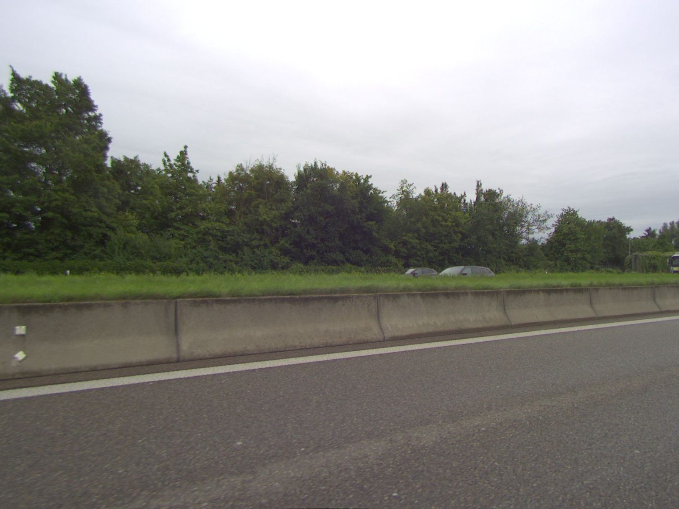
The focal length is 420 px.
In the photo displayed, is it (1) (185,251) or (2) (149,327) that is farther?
(1) (185,251)

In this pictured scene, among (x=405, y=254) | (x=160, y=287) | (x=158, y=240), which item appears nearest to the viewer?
(x=160, y=287)

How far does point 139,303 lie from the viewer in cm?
560

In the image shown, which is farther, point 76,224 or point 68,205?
point 76,224

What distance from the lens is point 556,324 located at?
944cm

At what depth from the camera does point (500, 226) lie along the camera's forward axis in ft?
199

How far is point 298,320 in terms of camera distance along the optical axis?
22.2ft

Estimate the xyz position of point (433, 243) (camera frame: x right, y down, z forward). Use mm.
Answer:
(11396, -1304, 50732)

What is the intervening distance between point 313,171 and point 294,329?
120 ft

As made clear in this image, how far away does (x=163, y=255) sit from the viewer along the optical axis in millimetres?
34310

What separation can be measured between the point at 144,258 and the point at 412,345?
100 ft

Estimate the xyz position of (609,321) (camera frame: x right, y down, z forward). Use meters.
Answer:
(6.47, 1.55, 10.14)

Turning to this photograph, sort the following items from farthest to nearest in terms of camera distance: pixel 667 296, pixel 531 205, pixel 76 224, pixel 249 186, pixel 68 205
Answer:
pixel 531 205
pixel 249 186
pixel 76 224
pixel 68 205
pixel 667 296

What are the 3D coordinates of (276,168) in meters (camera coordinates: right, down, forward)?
(-6.40, -8.45, 42.47)

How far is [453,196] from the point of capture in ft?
188

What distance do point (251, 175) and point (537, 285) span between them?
33676mm

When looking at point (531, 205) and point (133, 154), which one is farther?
point (531, 205)

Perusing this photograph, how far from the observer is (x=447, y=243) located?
1956 inches

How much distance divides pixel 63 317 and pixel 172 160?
38.1 metres

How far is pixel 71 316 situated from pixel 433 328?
237 inches

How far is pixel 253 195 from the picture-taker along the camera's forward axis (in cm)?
4088

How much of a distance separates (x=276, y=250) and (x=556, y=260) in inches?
1827

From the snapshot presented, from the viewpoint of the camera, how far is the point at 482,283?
9407mm
